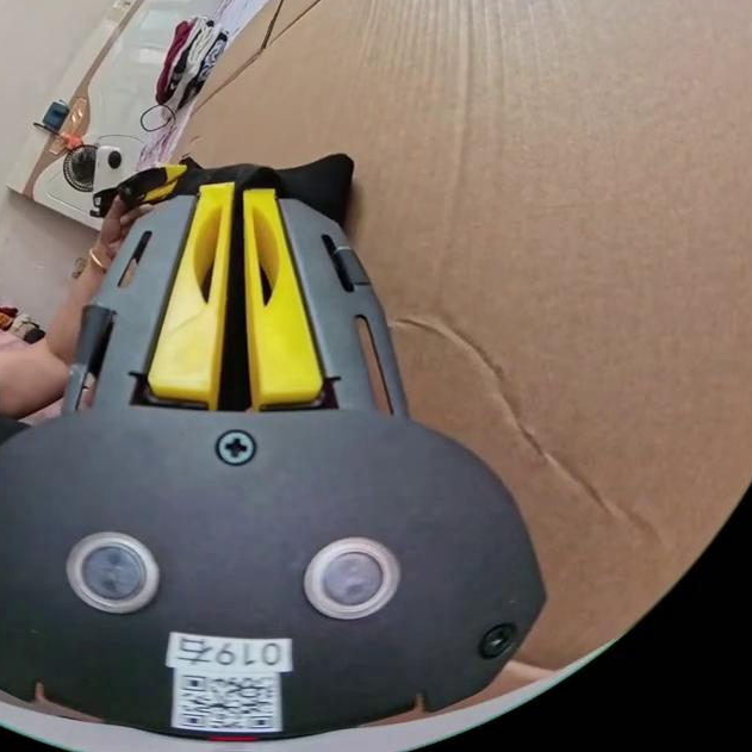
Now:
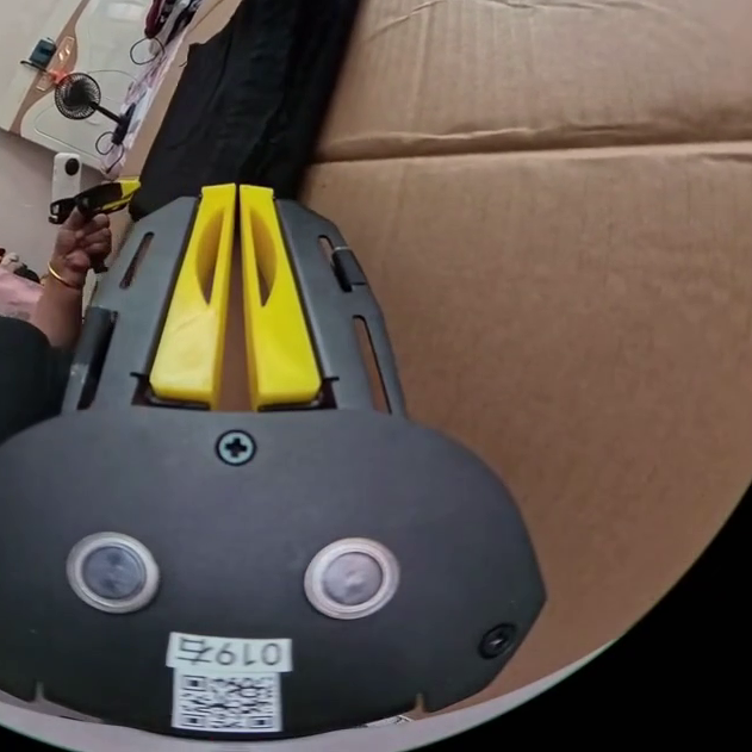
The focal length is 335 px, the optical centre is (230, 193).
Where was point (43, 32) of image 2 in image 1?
[56, 93]
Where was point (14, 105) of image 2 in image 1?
[28, 168]
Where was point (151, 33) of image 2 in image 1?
[162, 100]
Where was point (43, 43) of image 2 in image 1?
[56, 105]
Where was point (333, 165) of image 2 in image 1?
hidden
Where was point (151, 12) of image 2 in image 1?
[161, 78]
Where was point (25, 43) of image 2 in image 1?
[39, 104]
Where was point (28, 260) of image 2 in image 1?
[39, 320]
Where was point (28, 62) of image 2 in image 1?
[40, 125]
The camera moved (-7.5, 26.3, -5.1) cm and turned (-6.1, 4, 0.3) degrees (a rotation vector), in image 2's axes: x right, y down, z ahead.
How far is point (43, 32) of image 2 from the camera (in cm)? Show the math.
In image 1: (56, 93)
Lens distortion: too large to triangulate
Estimated depth ≈ 248.8 cm
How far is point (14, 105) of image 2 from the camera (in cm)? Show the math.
In image 1: (28, 168)
Lens distortion: too large to triangulate
Estimated depth ≈ 239.2 cm
